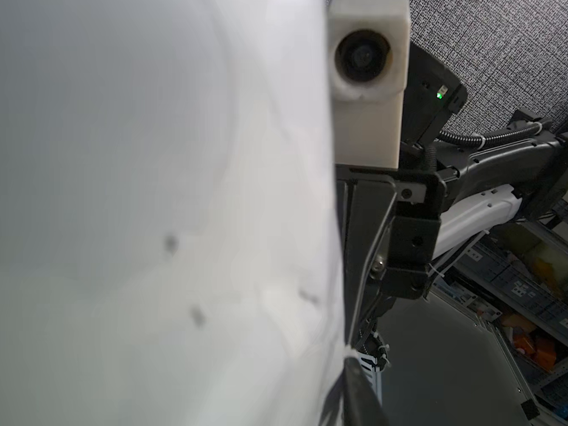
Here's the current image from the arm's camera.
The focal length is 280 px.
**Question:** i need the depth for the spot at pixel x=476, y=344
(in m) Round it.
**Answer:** ~0.65 metres

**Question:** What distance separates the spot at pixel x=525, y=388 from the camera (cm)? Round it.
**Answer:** ~61 centimetres

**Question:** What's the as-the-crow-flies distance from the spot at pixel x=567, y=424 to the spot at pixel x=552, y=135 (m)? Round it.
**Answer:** ~0.60 metres

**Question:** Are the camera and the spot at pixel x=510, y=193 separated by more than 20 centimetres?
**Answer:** yes

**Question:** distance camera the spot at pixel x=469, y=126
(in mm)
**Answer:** ~566 millimetres

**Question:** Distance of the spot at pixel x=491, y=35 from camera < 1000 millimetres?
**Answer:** yes

